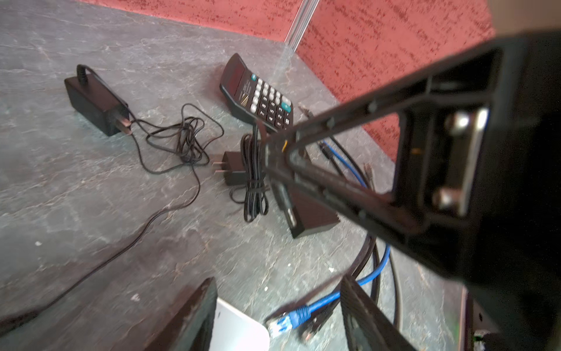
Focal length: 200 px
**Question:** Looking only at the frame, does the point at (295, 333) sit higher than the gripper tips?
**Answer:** no

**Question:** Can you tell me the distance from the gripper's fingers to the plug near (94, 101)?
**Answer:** 24 cm

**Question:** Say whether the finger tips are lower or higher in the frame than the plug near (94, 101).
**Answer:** lower

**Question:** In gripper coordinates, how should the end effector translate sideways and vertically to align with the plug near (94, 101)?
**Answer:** left: 18 cm, then up: 6 cm

